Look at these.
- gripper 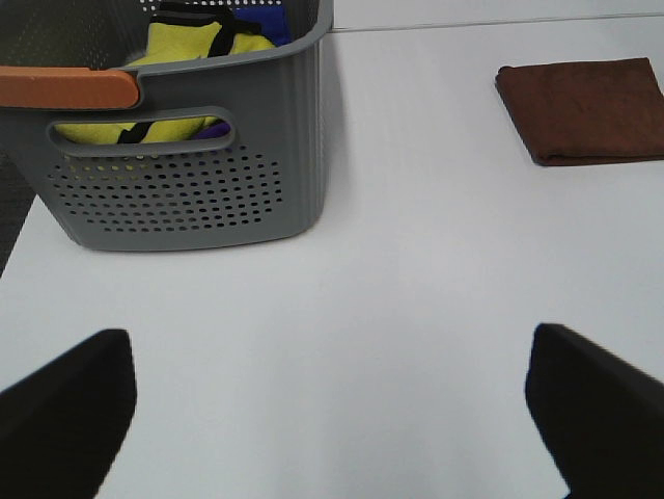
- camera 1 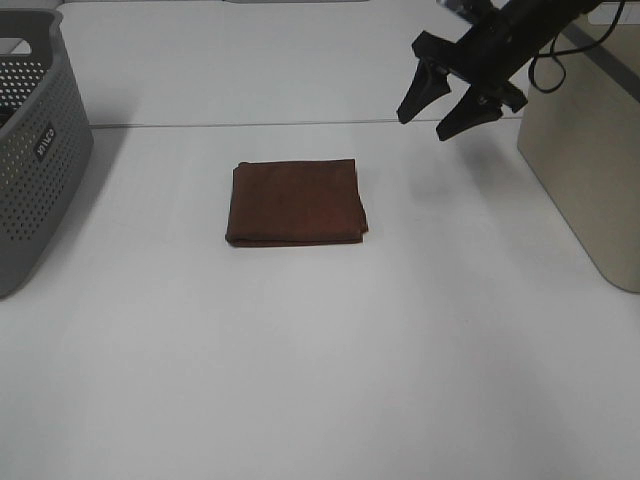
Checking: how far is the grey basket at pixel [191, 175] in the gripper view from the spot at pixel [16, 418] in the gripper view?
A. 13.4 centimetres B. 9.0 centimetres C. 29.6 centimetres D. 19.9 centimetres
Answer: C
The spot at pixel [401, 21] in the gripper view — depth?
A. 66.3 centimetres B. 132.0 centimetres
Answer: A
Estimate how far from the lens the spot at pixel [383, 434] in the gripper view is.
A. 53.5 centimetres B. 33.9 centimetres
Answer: B
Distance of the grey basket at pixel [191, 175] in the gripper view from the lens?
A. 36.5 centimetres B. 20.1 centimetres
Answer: A
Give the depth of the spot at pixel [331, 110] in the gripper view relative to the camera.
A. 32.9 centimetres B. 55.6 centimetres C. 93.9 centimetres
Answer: B
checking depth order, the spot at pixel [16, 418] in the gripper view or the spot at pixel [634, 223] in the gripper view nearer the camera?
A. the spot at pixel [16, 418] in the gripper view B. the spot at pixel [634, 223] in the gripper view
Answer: A
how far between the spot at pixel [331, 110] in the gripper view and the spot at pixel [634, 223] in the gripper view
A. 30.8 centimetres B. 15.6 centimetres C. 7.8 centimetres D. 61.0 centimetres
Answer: A
